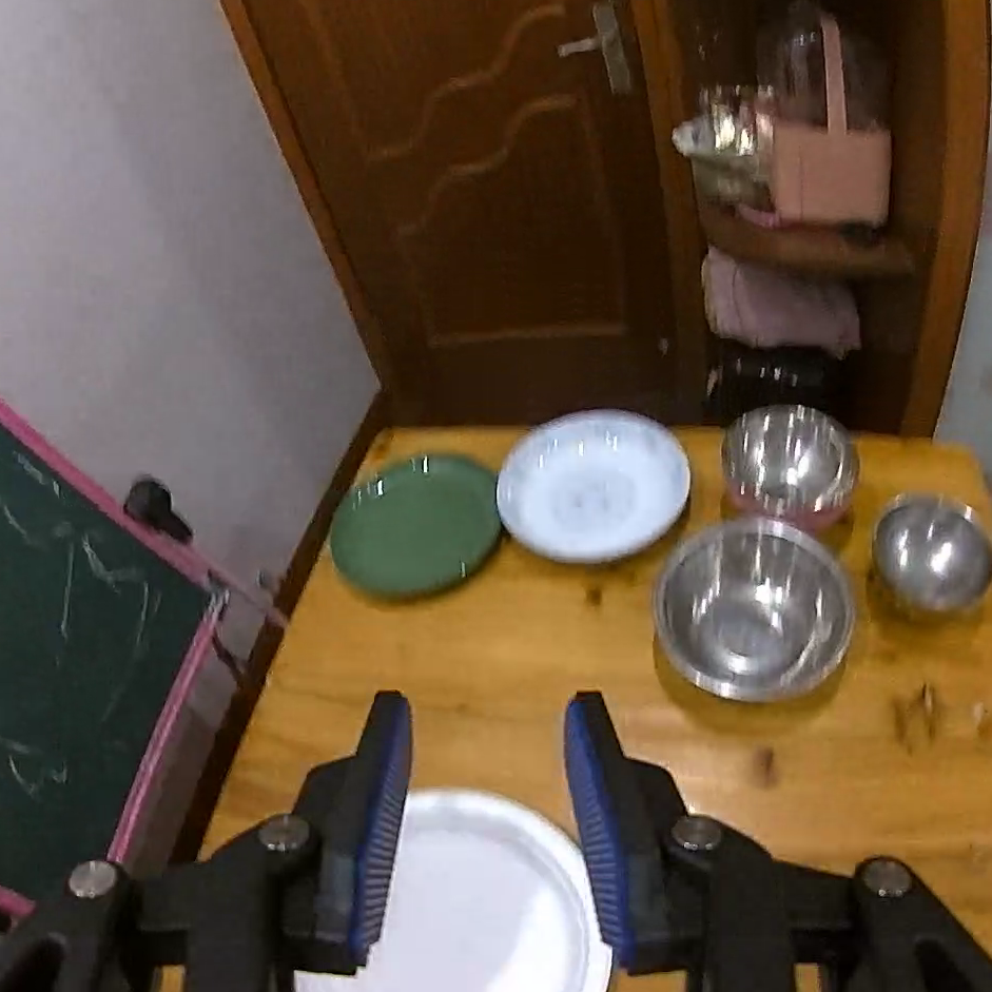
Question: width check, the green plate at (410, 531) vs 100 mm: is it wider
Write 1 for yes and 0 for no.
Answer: 1

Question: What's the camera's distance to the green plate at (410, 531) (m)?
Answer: I'd say 0.622 m.

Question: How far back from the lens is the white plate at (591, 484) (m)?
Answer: Roughly 0.600 m.

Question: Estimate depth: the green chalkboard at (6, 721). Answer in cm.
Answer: The camera is 54.5 cm from the green chalkboard at (6, 721).

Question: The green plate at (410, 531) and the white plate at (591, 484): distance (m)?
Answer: ~0.180 m

